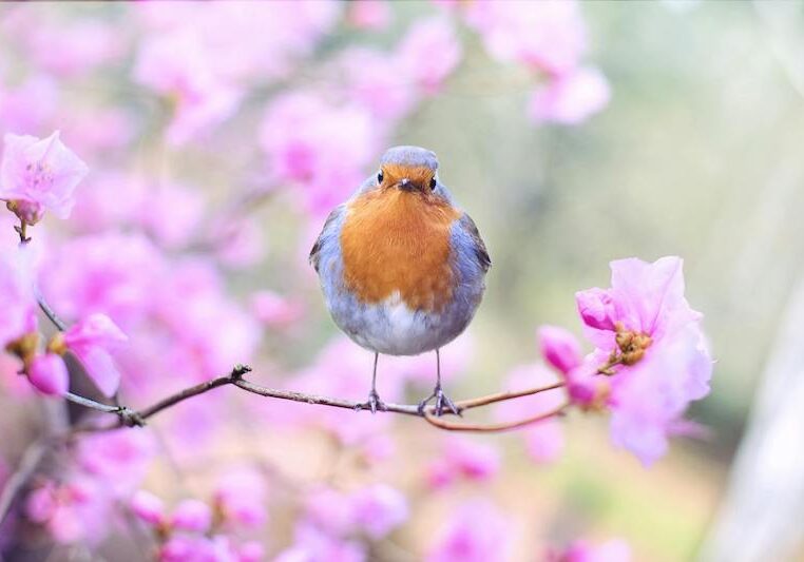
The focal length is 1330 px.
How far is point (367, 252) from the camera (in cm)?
57.2
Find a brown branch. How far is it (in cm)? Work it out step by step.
Position in the image: (311, 399)
Edges: (75, 428), (565, 407)
Span in pixels = sqrt((565 - 75)^2 + (428 - 407)^2) = 490 px
Real span ≈ 21.9 cm
Depth = focal length * real span / span in pixels = 1330 * 21.9 / 490 = 59.4 cm
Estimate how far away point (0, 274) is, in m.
0.578
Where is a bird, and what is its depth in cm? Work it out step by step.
Position in the image: (402, 266)
Edges: (396, 148), (419, 411)
Span in pixels = sqrt((419 - 396)^2 + (411 - 148)^2) = 264 px
Real span ≈ 11.4 cm
Depth = focal length * real span / span in pixels = 1330 * 11.4 / 264 = 57.4 cm
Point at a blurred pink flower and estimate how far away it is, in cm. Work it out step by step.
Position in the image: (648, 351)
Edges: (635, 258), (658, 457)
Span in pixels = sqrt((658 - 635)^2 + (457 - 258)^2) = 200 px
Real span ≈ 8.2 cm
Depth = focal length * real span / span in pixels = 1330 * 8.2 / 200 = 54.5 cm
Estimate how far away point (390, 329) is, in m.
0.578
